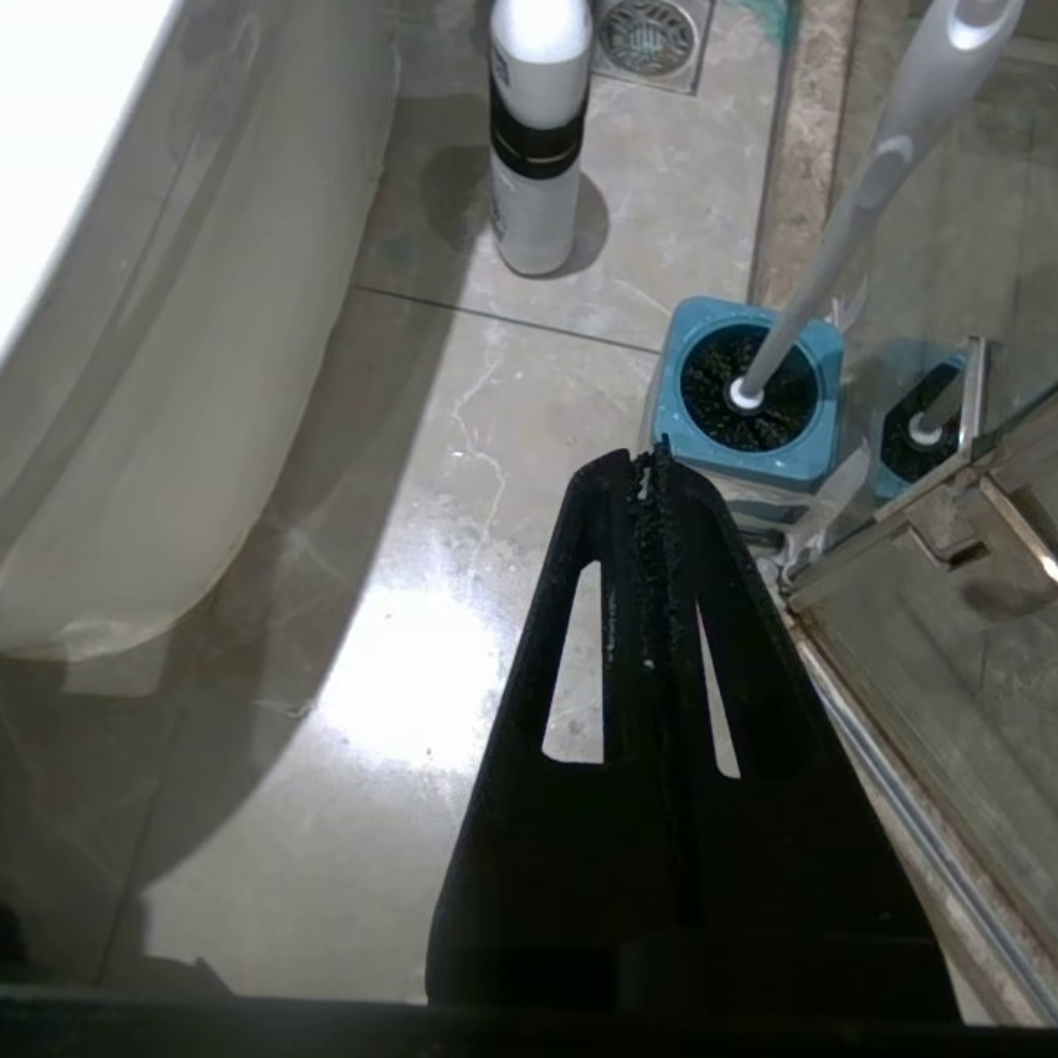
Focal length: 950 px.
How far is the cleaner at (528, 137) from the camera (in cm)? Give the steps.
True size ~ 5.5 cm
Edges: (491, 137), (582, 137)
Size in the image = 582 - 491 = 91 px
Distance = focal length * true size / size in the image = 950 * 5.5 / 91 = 57.4 cm
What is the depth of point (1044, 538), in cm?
34.1
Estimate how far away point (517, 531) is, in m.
0.67
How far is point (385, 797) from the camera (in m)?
0.63
